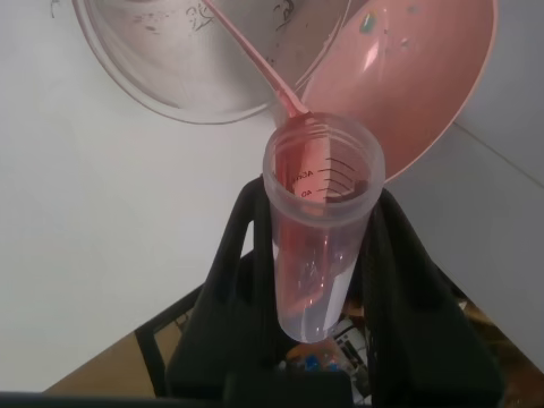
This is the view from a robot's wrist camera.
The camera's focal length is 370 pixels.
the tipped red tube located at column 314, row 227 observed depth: 0.101 m.
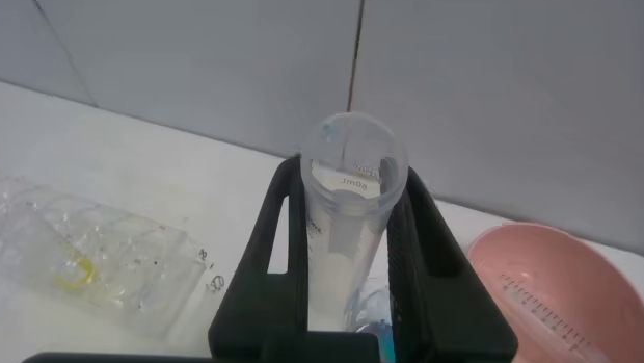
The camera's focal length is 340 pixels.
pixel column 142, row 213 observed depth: 0.407 m.
